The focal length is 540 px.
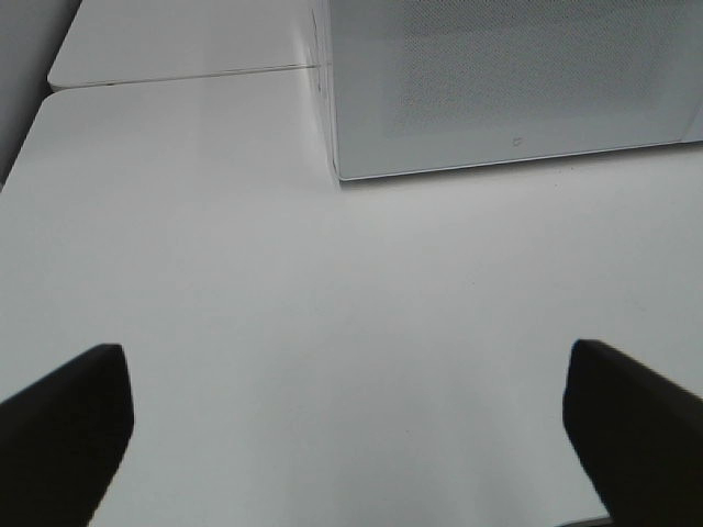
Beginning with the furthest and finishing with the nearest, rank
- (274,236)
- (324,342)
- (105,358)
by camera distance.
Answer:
1. (274,236)
2. (324,342)
3. (105,358)

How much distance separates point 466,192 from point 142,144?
363 millimetres

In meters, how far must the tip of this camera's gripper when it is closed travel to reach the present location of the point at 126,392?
0.049

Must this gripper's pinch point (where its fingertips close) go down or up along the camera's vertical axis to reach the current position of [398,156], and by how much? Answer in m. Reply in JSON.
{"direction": "up", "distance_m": 0.110}

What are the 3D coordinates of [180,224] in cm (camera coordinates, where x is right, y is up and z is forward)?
(-16.2, 1.4, 52.1)

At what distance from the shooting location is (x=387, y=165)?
0.516 metres

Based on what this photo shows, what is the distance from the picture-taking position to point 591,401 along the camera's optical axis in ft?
0.364

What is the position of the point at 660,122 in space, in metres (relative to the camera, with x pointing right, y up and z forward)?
(0.292, 0.110, 0.513)

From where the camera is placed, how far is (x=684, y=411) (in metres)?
0.088

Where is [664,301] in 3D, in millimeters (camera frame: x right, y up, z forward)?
(243, -48, 423)

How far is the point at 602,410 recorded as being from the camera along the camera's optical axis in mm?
107

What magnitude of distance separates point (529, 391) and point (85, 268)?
0.388 metres

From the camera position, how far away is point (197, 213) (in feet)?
1.737

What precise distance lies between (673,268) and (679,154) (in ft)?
0.493

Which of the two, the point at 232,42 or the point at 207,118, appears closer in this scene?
the point at 207,118

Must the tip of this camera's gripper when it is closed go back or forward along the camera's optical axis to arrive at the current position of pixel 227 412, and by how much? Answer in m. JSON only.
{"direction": "forward", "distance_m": 0.264}

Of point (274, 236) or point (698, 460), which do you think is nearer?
point (698, 460)

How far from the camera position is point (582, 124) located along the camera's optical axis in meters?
0.507

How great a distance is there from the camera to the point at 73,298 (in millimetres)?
467

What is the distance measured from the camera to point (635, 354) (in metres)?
0.395

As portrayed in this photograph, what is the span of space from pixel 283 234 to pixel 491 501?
0.278 metres

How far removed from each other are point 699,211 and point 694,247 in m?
0.045

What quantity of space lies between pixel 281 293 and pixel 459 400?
0.548 ft

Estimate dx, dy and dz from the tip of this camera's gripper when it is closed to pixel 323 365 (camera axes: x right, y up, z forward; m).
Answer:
(-0.019, -0.062, 0.285)

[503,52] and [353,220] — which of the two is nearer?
[503,52]

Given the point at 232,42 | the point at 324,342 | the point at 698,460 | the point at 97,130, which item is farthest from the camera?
the point at 232,42

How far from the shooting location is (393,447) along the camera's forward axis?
360mm
